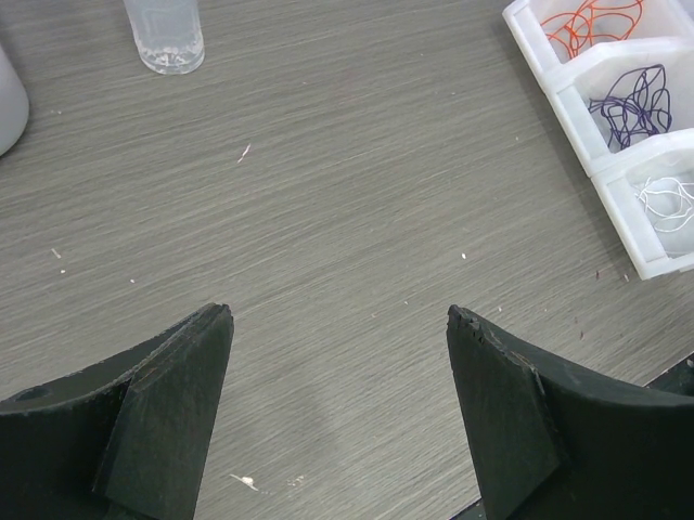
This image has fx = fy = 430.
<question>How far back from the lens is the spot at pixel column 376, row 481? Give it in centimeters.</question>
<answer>33.7 cm</answer>
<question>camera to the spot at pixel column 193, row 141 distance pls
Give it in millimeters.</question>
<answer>411 mm</answer>
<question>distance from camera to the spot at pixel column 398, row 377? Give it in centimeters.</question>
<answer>36.9 cm</answer>
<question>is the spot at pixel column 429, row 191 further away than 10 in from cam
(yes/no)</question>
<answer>yes</answer>
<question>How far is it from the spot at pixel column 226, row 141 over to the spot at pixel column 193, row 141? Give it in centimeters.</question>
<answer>3.1 cm</answer>
